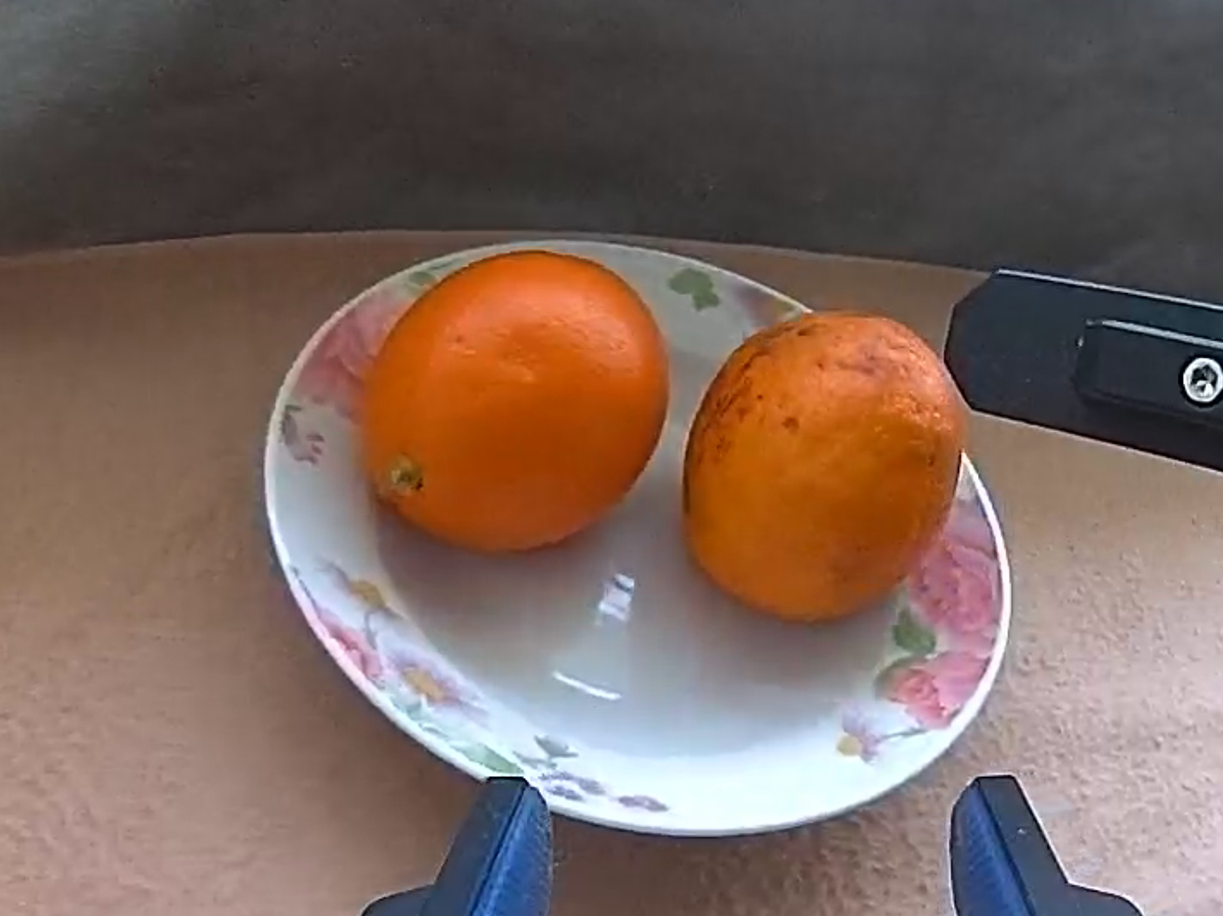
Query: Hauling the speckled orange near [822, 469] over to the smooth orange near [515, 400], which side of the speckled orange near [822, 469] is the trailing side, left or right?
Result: right
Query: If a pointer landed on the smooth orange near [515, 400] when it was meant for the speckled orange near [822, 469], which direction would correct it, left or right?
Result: right
